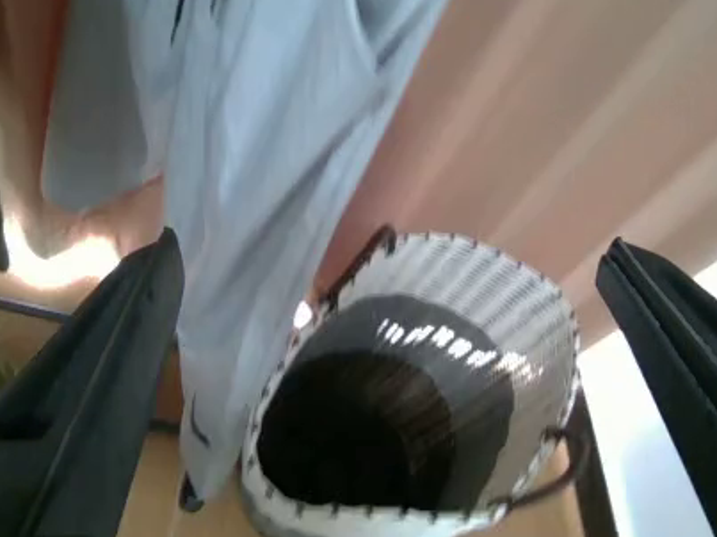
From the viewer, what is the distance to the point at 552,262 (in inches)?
42.86

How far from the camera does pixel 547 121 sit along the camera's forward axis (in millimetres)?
830

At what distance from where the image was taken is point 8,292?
36.40 inches

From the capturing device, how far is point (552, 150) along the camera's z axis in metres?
0.878

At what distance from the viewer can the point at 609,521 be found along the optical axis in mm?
1193

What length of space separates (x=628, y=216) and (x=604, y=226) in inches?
1.70

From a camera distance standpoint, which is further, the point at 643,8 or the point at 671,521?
the point at 671,521

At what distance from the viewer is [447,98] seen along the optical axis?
0.783 meters

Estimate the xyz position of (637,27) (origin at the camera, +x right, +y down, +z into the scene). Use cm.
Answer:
(34.2, -29.4, 70.9)

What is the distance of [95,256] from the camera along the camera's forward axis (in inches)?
39.61

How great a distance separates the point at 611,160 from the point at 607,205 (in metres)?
0.100

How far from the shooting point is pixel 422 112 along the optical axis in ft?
2.630

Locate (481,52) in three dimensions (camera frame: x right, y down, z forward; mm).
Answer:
(153, -269, 725)

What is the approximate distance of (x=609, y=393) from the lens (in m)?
1.256

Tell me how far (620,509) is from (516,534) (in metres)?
0.220

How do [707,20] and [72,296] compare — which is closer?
[707,20]

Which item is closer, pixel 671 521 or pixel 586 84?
pixel 586 84

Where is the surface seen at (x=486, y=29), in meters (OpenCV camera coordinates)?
(0.154, -0.286, 0.696)

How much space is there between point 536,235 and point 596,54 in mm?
365

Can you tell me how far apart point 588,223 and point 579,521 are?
69.7 centimetres
